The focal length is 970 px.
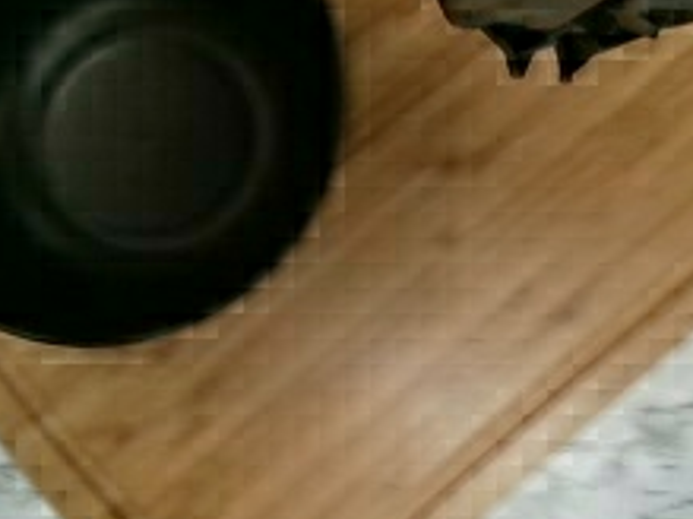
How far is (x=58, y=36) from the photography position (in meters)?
0.390

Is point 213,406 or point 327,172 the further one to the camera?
point 213,406

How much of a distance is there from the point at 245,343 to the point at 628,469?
0.519ft

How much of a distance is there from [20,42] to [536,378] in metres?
0.240

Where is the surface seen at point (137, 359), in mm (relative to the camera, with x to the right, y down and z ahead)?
(-81, 39, 384)

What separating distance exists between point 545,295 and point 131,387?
0.540ft

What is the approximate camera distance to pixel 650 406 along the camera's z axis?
0.386 metres

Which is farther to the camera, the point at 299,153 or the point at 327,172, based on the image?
the point at 299,153

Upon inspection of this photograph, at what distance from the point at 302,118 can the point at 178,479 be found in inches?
5.75

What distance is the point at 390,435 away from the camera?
0.375 meters

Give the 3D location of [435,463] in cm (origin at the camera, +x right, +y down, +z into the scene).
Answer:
(3.4, 7.7, 37.3)

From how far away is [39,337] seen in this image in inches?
12.54

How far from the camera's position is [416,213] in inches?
15.10

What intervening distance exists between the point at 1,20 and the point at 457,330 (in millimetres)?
212

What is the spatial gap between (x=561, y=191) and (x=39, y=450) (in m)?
0.226

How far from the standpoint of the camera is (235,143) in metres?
0.391

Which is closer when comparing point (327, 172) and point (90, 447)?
point (327, 172)

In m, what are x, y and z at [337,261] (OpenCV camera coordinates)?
(-0.004, 0.001, 0.384)

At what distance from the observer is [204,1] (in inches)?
15.25

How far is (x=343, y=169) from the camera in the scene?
15.25 inches

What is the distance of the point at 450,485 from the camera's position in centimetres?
37.1
